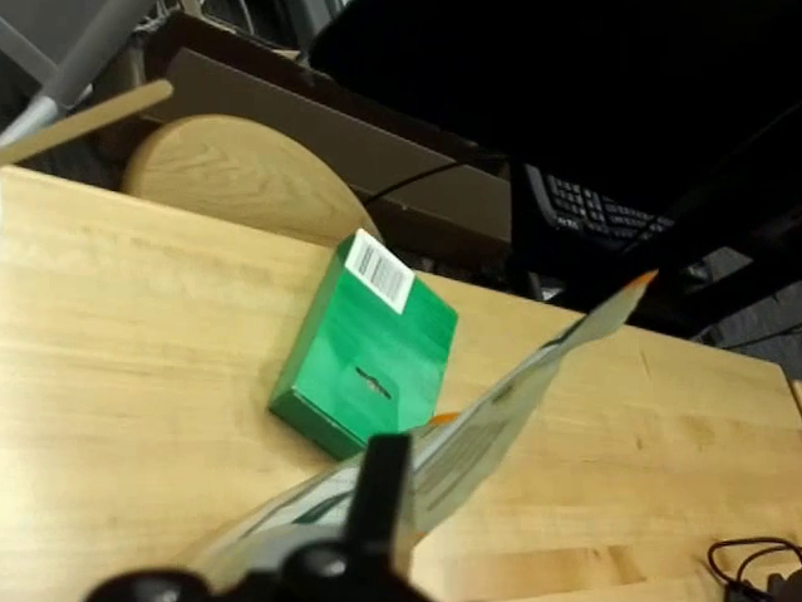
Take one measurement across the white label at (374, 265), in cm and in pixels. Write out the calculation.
True size ~ 4.1 cm
Endpoints: (352, 245), (407, 294)
Size in the image = sqrt((407 - 352)**2 + (294 - 245)**2) = 74 px
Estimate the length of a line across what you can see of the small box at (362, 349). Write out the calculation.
True size ~ 8.4 cm
Endpoints: (303, 322), (440, 386)
Size in the image = sqrt((440 - 303)**2 + (386 - 322)**2) = 151 px
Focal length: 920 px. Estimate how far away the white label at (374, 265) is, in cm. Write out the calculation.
Distance from the camera = focal length * true size / size in the image = 920 * 4.1 / 74 = 51.0 cm
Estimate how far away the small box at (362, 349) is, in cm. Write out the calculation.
Distance from the camera = focal length * true size / size in the image = 920 * 8.4 / 151 = 51.2 cm
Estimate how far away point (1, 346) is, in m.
0.36
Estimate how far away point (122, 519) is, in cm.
36.6
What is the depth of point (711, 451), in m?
0.77
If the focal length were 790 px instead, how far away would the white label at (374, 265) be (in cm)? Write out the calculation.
Distance from the camera = focal length * true size / size in the image = 790 * 4.1 / 74 = 43.8 cm
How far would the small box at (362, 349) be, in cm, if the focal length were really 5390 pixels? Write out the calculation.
Distance from the camera = focal length * true size / size in the image = 5390 * 8.4 / 151 = 299.8 cm
